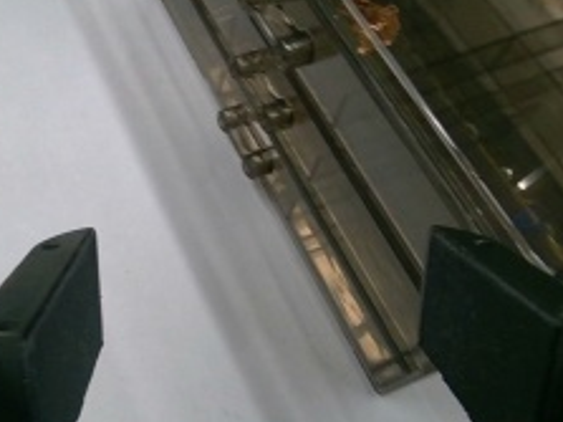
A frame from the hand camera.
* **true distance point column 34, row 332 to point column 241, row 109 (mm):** 186
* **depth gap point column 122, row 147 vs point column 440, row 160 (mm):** 103
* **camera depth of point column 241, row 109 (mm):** 241
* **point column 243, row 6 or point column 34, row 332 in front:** point column 34, row 332
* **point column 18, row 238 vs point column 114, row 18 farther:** point column 114, row 18
